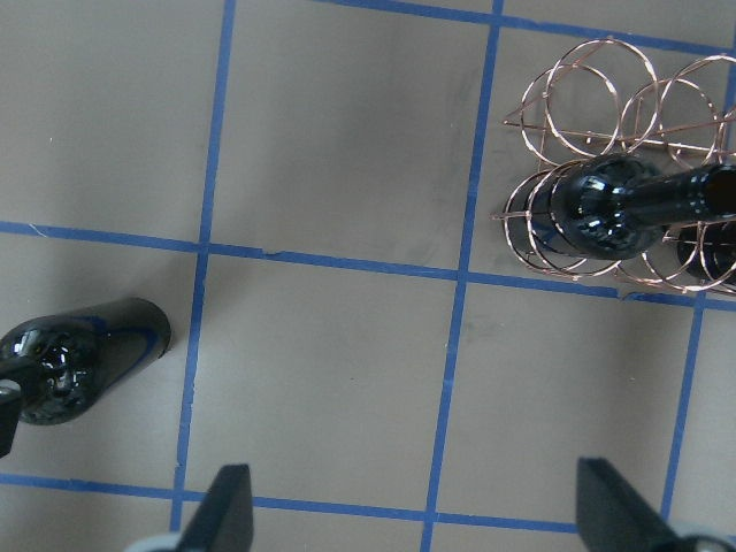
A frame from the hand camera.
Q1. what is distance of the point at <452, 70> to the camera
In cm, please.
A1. Approximately 49.7 centimetres.

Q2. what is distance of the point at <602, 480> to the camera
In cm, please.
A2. Approximately 13.1 centimetres.

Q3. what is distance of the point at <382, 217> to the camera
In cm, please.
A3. Approximately 50.4 centimetres.

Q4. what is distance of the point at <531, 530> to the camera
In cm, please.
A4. Approximately 53.5 centimetres.

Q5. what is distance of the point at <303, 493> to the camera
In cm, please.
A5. Approximately 52.1 centimetres.

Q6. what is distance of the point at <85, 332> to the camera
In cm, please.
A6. Approximately 35.8 centimetres.

